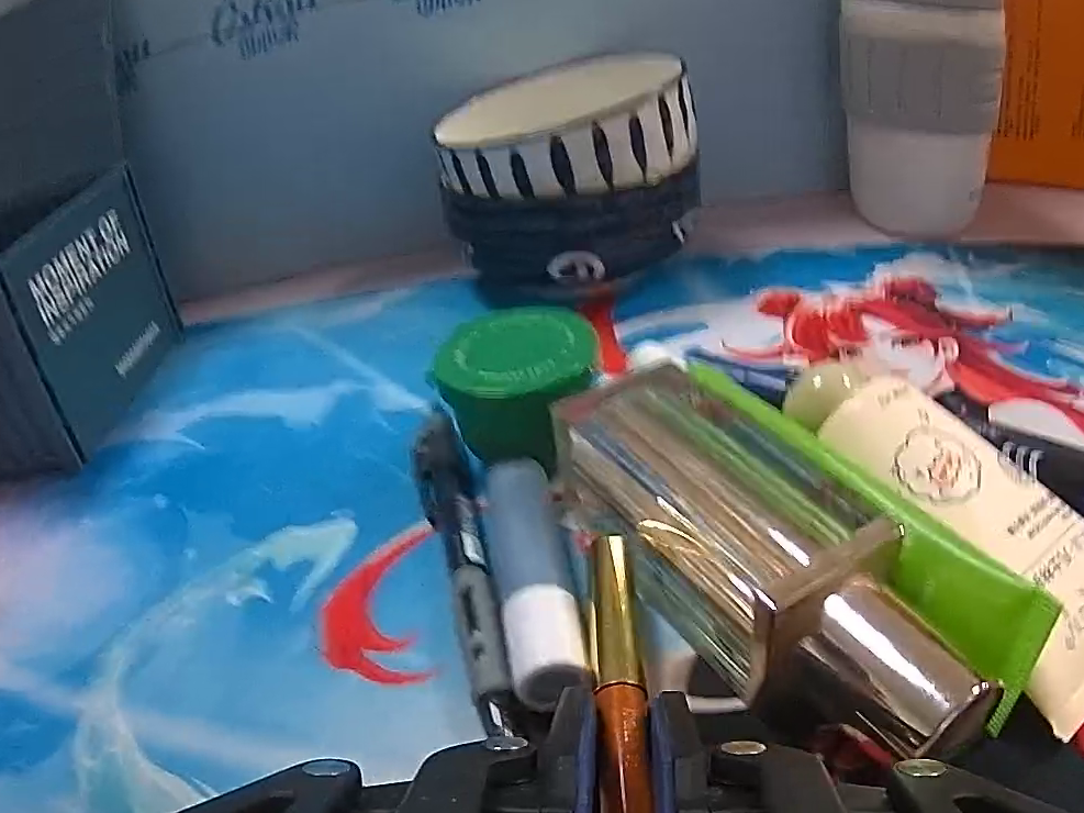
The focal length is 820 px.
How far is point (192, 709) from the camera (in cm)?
19.1
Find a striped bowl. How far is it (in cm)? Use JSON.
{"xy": [574, 159], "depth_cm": 28.5}
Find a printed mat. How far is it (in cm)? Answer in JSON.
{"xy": [152, 500], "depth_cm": 26.1}
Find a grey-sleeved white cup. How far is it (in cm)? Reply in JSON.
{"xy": [920, 82], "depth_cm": 31.8}
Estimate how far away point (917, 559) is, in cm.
16.8
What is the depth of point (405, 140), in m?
0.367
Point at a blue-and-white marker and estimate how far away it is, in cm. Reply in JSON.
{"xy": [531, 588], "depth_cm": 19.3}
